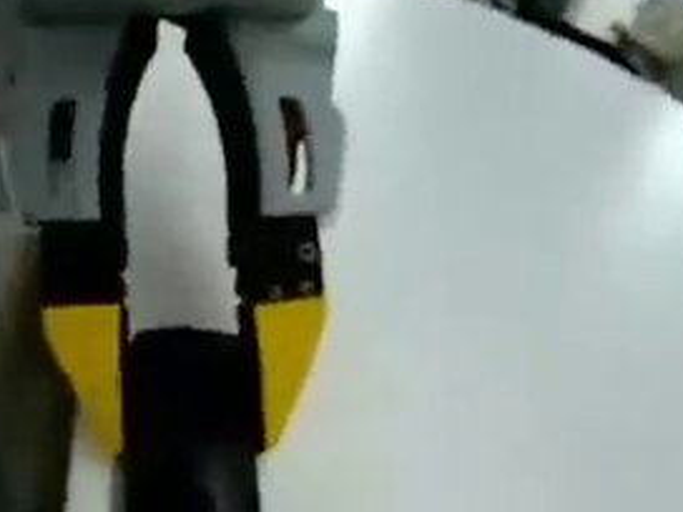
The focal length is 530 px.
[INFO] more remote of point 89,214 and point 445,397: point 445,397
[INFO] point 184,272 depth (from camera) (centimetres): 19.8
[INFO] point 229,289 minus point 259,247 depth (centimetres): 6.3
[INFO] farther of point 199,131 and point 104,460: point 199,131
